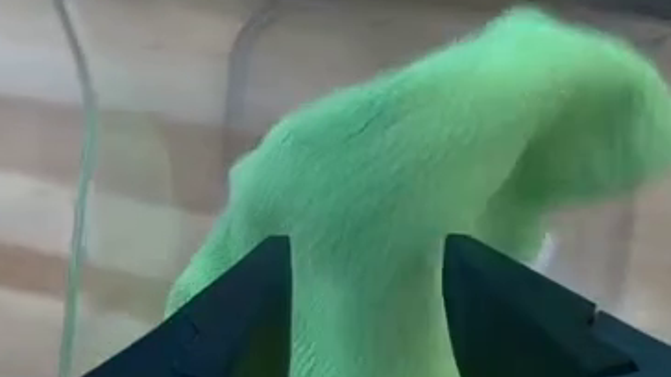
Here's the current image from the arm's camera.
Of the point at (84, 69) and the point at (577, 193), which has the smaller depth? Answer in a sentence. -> That would be the point at (577, 193).
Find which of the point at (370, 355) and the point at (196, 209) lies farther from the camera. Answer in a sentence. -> The point at (196, 209) is further away.
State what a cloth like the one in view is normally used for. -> It is normally used for wiping, cleaning or drying surfaces.
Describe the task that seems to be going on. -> The gripper seems to be handling a green cloth above a striped wooden surface.
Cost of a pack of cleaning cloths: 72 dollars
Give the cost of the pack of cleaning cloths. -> 72 dollars
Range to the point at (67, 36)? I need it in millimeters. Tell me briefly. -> About 220 mm from the camera.
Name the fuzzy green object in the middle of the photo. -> A green cloth
